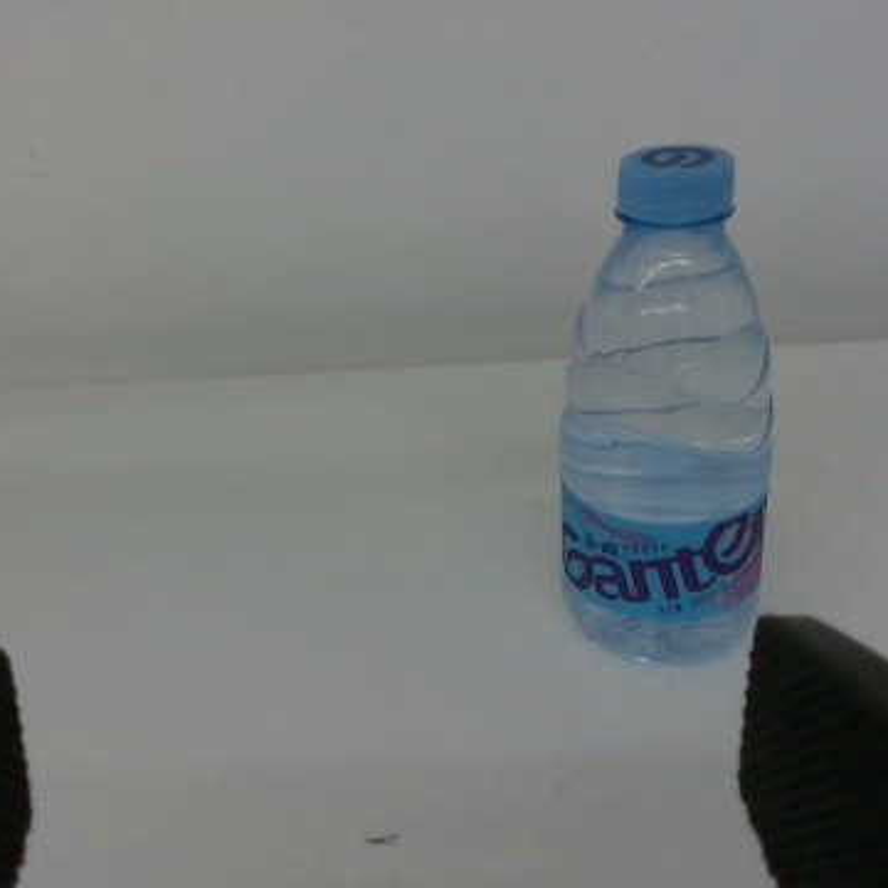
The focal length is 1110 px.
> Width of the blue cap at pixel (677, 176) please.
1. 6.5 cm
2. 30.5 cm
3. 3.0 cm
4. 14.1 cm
3. 3.0 cm
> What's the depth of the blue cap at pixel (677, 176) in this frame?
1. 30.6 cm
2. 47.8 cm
1. 30.6 cm
